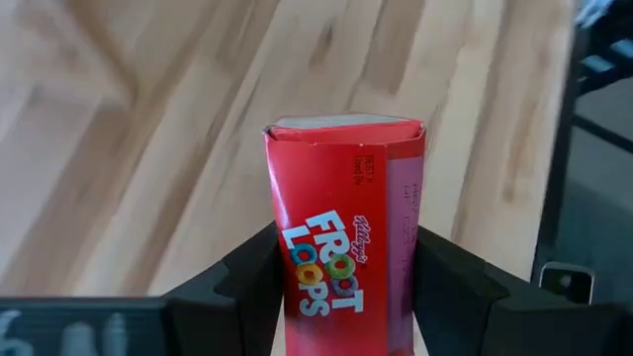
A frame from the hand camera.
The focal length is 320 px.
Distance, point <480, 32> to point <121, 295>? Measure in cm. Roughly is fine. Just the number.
41
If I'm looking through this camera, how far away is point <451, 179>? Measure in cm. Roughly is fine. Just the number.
30
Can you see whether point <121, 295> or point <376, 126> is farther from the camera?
point <121, 295>
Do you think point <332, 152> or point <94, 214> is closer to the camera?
point <332, 152>
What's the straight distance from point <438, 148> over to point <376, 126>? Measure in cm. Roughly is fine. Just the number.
24
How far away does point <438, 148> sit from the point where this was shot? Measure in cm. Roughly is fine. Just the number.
30
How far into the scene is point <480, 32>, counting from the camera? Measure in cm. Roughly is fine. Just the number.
34
